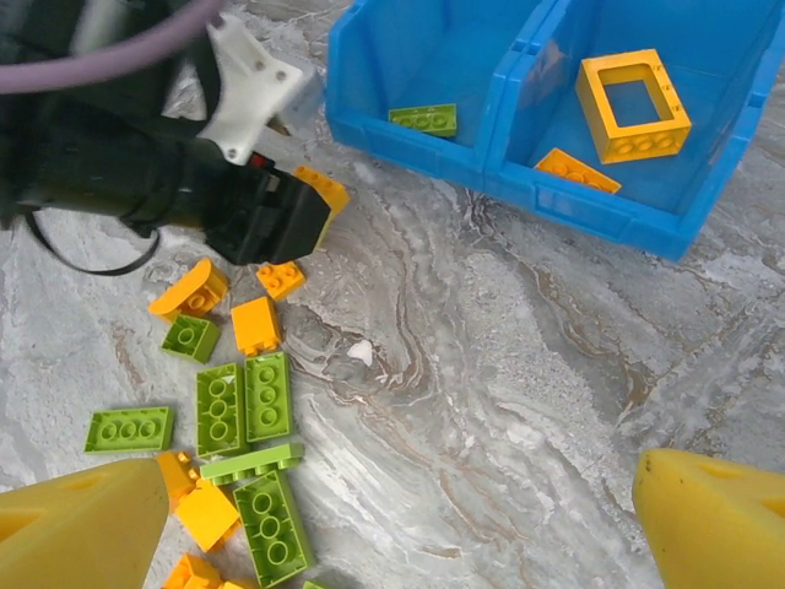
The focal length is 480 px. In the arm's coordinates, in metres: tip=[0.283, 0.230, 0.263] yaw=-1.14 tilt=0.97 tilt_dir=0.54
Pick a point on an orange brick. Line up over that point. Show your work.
Orange brick: pixel (577, 169)
Spot straight below the gripper: (459, 537)
Gap right in the image ≈ 0.120 m
Gap up in the image ≈ 0.265 m
Image right, in the arm's axes = (cos(yaw), sin(yaw)) = (cos(-1.14), sin(-1.14)) = (0.418, -0.909)
Image up, in the arm's axes = (-sin(yaw), cos(yaw)) = (0.909, 0.418)
Move = gap right * image right + gap up * image up = 0.120 * (0.418, -0.909) + 0.265 * (0.909, 0.418) = (0.291, 0.002) m
Target = tip + move = (0.283, 0.230) + (0.291, 0.002) = (0.574, 0.232) m
Length of the move = sqrt(0.291^2 + 0.002^2) = 0.291 m
Lined up to begin with (within 0.02 m)? 0.291 >= 0.02, so no
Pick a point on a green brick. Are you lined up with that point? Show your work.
Green brick: pixel (426, 119)
Spot straight below the gripper: (459, 537)
Gap right in the image ≈ 0.000 m
Gap up in the image ≈ 0.353 m
Image right, in the arm's axes = (cos(yaw), sin(yaw)) = (cos(-1.14), sin(-1.14)) = (0.418, -0.909)
Image up, in the arm's axes = (-sin(yaw), cos(yaw)) = (0.909, 0.418)
Move = gap right * image right + gap up * image up = 0.000 * (0.418, -0.909) + 0.353 * (0.909, 0.418) = (0.321, 0.148) m
Target = tip + move = (0.283, 0.230) + (0.321, 0.148) = (0.604, 0.378) m
Length of the move = sqrt(0.321^2 + 0.148^2) = 0.353 m
Lined up (within 0.02 m)? 0.353 >= 0.02, so no
